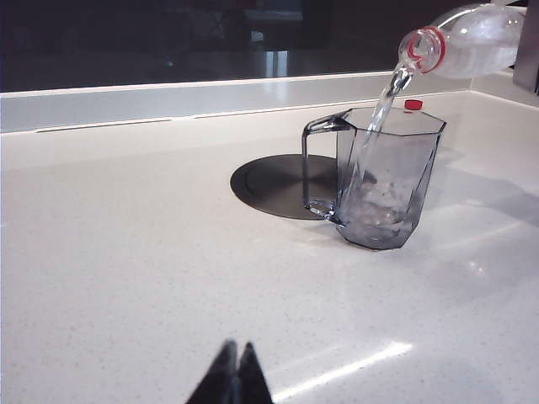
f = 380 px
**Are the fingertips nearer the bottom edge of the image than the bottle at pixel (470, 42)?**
Yes.

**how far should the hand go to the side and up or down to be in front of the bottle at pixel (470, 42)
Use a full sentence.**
In the wrist camera view, aligning the jaws with the bottle at pixel (470, 42) takes a move of 15.3 cm right and 4.5 cm up.

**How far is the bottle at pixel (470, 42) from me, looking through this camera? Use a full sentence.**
The bottle at pixel (470, 42) lies at roughly 29.0 cm from the camera.

